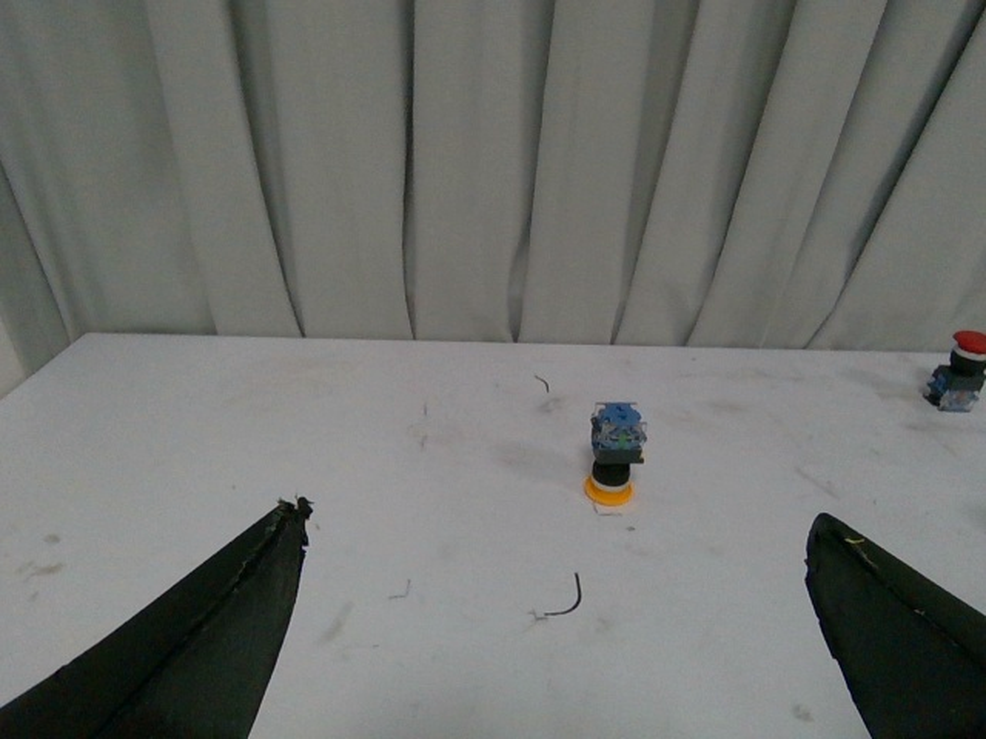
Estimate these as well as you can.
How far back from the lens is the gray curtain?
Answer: 58.0 centimetres
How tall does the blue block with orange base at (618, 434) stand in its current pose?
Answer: 7.6 centimetres
